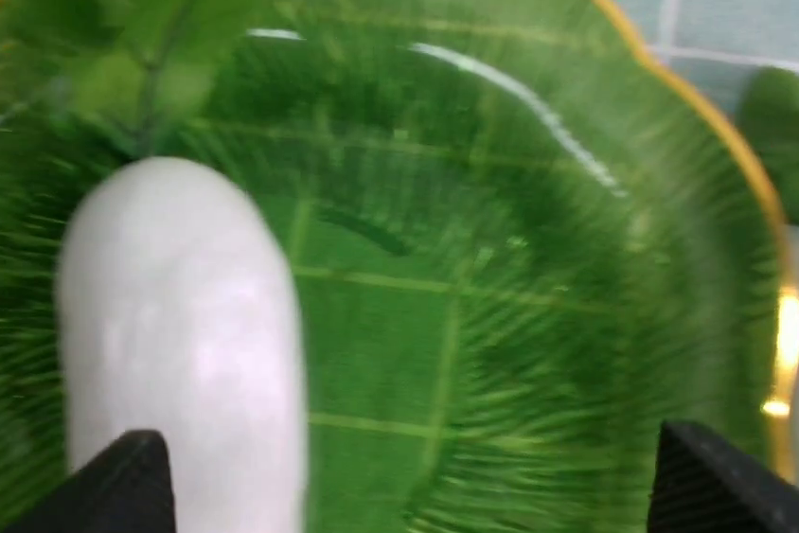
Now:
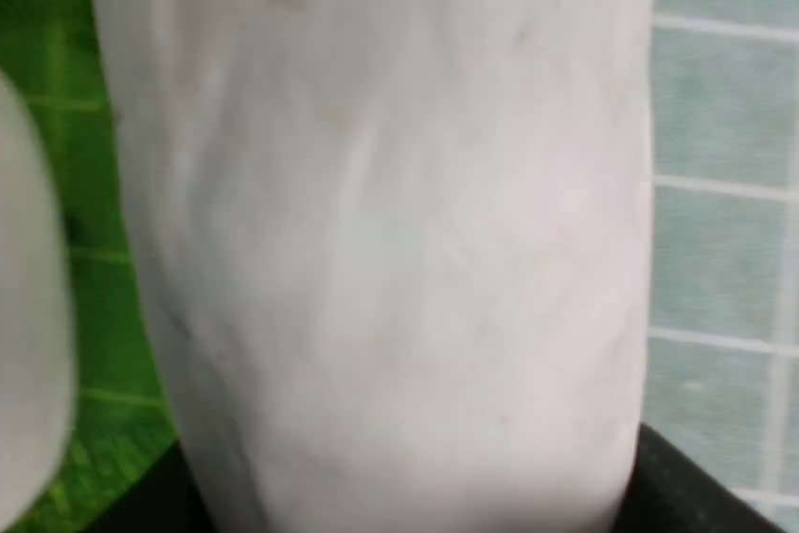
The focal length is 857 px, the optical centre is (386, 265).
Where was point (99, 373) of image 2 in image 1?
hidden
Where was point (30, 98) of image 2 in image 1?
hidden
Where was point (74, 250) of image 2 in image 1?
hidden
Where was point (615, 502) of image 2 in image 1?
on the gripper
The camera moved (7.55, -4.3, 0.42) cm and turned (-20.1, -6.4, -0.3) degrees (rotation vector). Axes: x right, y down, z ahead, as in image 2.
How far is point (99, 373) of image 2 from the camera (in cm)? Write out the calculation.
In image 1: hidden, so can't triangulate
Depth ≈ 23.2 cm
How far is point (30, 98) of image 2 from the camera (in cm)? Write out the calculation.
In image 1: hidden, so can't triangulate
Depth ≈ 22.2 cm
